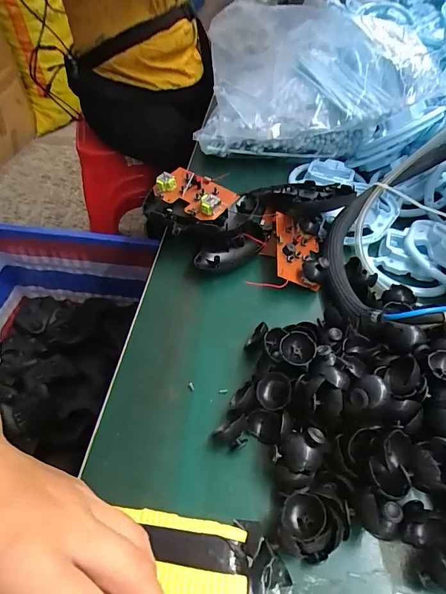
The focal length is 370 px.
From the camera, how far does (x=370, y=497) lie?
0.23 meters

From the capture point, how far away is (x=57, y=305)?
116.8 centimetres

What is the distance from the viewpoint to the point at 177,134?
40.79 inches

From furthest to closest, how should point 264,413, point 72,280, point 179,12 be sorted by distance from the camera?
point 72,280 > point 179,12 > point 264,413

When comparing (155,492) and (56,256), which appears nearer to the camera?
(155,492)

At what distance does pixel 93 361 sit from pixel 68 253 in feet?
1.02

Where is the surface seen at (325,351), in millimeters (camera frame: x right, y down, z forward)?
(80, 43, 292)

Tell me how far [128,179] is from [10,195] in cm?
125.8

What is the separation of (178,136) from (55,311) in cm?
63.3

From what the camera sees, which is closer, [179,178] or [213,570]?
[213,570]

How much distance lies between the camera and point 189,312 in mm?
373

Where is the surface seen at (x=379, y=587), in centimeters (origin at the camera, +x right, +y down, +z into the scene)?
(9.3, 17.3, 22.2)

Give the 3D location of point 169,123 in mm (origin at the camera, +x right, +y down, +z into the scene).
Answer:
(-146, -476, 1024)

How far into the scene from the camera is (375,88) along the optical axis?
50.4 centimetres

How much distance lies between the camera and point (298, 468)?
0.783ft

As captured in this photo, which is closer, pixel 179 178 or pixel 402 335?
pixel 402 335

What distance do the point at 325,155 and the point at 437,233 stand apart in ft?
0.73

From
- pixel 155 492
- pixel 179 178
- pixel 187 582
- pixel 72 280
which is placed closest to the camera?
pixel 187 582

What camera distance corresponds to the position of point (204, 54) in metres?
1.08

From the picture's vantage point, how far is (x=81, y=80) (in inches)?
40.83

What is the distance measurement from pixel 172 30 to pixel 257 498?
105.8 cm

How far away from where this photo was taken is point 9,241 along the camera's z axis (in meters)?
1.03

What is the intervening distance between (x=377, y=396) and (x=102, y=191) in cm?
113.4
